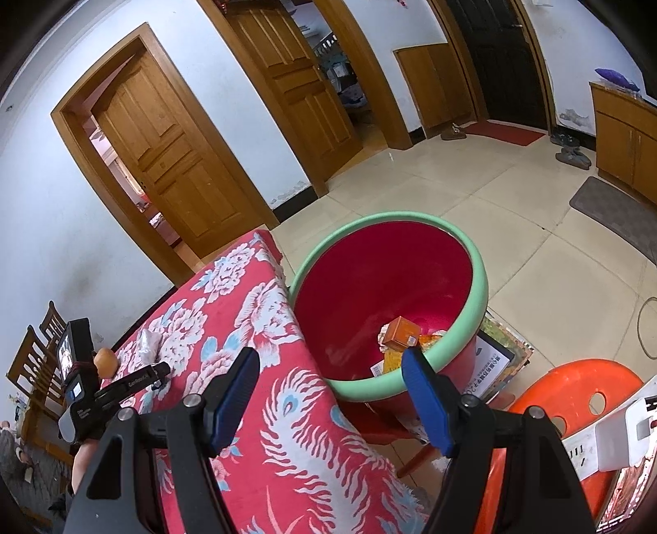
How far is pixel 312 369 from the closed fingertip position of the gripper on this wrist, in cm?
8.1

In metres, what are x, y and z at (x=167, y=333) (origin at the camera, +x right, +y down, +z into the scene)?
(-0.280, 0.083, 0.367)

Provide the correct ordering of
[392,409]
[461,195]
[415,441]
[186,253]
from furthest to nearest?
1. [186,253]
2. [461,195]
3. [415,441]
4. [392,409]

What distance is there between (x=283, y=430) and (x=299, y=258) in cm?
128.4

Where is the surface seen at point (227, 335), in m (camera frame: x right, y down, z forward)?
(-0.123, 0.060, 0.285)

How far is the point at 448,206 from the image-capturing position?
115.1cm

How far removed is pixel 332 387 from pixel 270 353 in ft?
0.23

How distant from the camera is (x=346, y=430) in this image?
0.16 metres

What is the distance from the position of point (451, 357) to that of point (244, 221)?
207.5 centimetres

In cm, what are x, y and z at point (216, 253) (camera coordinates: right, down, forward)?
(-101.9, -29.3, 210.3)

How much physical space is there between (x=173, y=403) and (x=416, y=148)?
7.405 feet

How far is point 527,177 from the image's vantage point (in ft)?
3.31

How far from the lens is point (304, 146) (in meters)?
1.64

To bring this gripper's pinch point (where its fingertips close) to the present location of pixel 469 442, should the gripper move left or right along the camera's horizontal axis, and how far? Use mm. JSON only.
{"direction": "right", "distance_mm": 40}

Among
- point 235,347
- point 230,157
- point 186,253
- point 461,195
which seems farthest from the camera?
point 186,253

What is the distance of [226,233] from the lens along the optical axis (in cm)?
206.1

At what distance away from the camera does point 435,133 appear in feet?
6.18

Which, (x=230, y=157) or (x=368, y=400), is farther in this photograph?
(x=230, y=157)

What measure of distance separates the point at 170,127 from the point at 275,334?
2.04 metres

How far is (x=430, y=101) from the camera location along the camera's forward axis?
5.489ft

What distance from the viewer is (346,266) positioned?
37.8 cm

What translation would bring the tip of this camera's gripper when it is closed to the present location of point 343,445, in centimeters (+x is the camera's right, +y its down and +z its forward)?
(0.9, 7.0, 1.5)

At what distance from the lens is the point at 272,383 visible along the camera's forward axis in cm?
20.9

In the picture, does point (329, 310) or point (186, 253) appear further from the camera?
point (186, 253)

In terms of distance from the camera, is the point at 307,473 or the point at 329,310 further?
the point at 329,310

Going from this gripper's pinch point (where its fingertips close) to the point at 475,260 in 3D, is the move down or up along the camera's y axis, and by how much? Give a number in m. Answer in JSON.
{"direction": "up", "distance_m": 0.060}

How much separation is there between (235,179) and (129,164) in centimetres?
108.7
